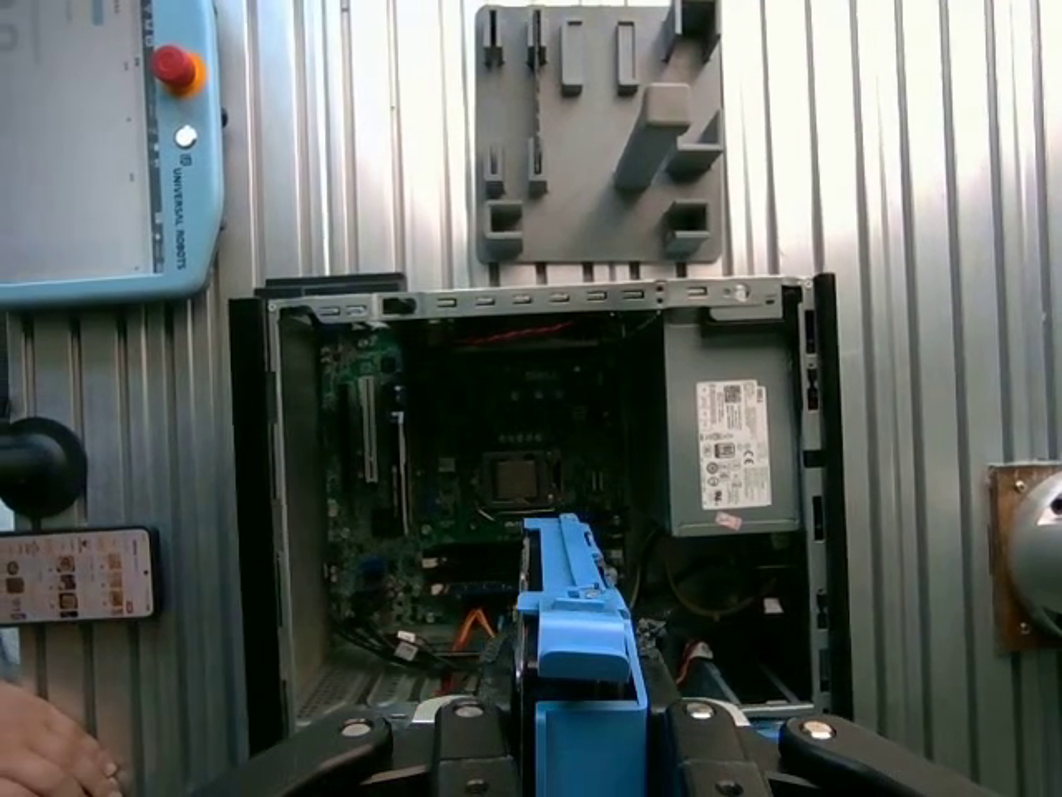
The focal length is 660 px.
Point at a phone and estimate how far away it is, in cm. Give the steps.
Pixel: (63, 573)
Edge pixels: (76, 528), (80, 621)
Size in pixels = √((80 - 76)² + (621 - 528)²) = 93 px
Real size ≈ 7.7 cm
Depth = focal length · real size / size in pixels = 660 · 7.7 / 93 = 54.6 cm
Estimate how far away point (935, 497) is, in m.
0.559
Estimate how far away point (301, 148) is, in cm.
55.3
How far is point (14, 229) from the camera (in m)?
0.523
